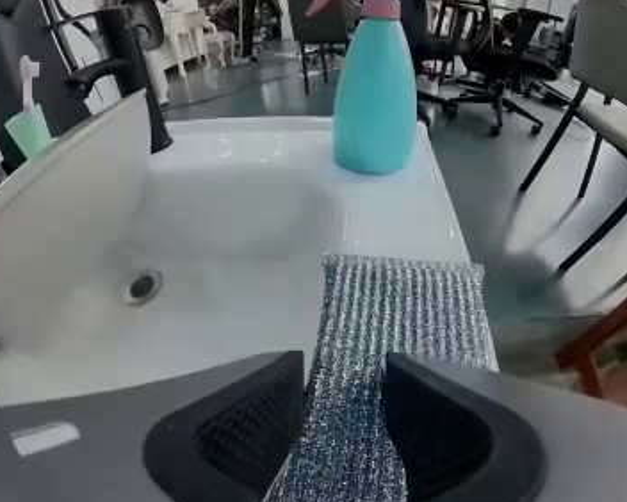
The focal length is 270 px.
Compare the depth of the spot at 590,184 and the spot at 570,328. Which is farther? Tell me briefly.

The spot at 590,184, I'd say.

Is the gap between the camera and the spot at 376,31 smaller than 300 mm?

yes

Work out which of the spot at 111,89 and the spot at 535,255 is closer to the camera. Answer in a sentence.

The closer one is the spot at 535,255.

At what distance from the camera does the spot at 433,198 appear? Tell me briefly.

210 mm or so.

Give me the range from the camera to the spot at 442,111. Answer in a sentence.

I'd estimate 1502 mm.

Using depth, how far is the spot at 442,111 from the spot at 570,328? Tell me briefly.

roughly 1489 mm

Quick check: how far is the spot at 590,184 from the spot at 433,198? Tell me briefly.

Roughly 1503 mm.

